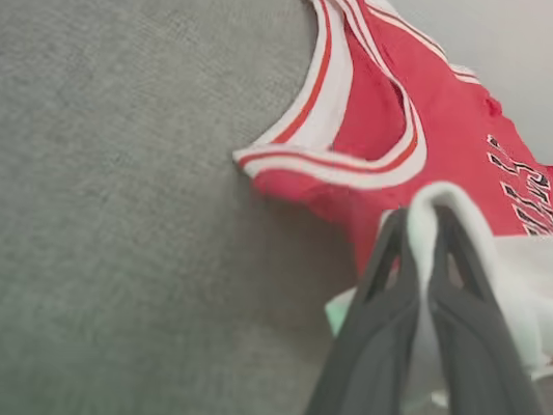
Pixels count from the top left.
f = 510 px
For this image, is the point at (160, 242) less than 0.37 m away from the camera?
Yes.

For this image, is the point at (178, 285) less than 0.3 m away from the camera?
Yes.

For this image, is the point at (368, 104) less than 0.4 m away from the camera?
Yes.

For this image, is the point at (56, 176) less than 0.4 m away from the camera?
Yes.

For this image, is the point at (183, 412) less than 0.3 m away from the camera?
Yes.

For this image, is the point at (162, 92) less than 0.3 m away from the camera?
Yes.

